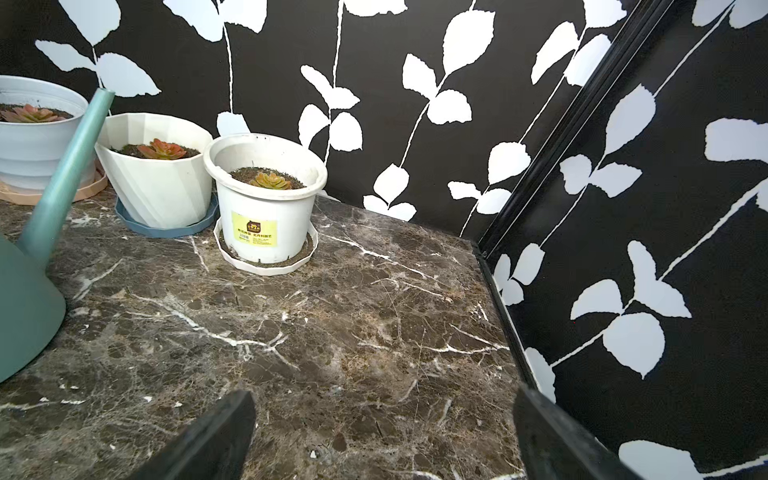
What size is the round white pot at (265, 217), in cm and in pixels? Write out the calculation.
True size ≈ 15.4 cm
Edge pixels: (219, 207), (326, 179)
Apparent size = sqrt((326 - 219)^2 + (207 - 179)^2) = 111 px
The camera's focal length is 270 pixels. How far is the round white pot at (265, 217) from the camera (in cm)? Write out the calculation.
Depth = focal length * true size / apparent size = 270 * 15.4 / 111 = 37.5 cm
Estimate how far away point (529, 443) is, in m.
0.083
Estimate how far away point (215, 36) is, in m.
0.488
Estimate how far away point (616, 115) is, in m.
0.485
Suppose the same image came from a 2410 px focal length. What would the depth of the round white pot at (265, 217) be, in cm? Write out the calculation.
Depth = focal length * true size / apparent size = 2410 * 15.4 / 111 = 334.4 cm
